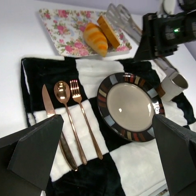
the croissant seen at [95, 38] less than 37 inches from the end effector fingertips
yes
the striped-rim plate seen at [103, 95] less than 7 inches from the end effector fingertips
no
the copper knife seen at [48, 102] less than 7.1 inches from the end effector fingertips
no
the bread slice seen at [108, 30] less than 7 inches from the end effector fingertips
no
